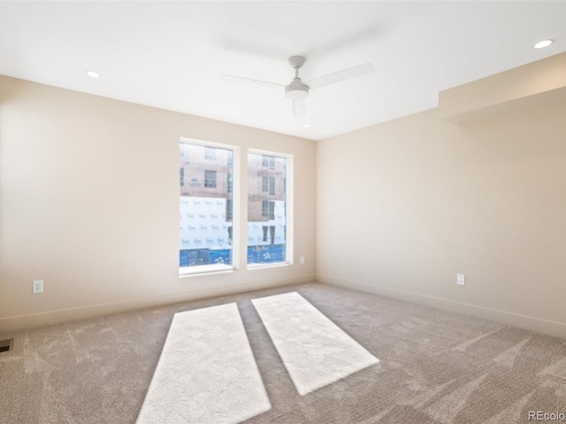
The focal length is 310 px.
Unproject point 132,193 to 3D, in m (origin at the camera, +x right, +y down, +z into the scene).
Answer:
(-1.85, -0.23, 3.70)

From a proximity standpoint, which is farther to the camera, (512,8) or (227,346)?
(227,346)

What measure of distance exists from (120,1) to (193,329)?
9.24ft

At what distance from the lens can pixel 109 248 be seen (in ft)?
11.6

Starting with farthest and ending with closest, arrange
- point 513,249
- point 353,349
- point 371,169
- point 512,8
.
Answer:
point 371,169 > point 513,249 > point 353,349 > point 512,8

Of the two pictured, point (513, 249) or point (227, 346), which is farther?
point (513, 249)

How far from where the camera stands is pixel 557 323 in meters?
3.04

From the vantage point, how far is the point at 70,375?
2168 millimetres

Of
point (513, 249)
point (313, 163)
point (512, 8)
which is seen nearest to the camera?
point (512, 8)

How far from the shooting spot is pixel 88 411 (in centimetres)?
178

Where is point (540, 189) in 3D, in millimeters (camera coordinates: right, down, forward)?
(2579, -231, 3158)

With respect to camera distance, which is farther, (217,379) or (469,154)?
(469,154)

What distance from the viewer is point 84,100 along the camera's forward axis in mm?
3386

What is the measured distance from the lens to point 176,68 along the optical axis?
9.41ft

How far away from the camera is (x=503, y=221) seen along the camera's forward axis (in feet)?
11.2

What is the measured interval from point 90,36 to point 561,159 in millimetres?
4336

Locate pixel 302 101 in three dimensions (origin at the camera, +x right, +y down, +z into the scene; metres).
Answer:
(0.19, -1.07, 2.96)

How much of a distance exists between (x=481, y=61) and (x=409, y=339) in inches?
103

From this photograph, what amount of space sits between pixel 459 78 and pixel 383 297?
2.89 meters

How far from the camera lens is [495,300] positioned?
11.3 ft

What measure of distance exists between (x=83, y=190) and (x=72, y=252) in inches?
27.8

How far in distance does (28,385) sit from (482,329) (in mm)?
3954

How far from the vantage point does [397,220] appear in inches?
173
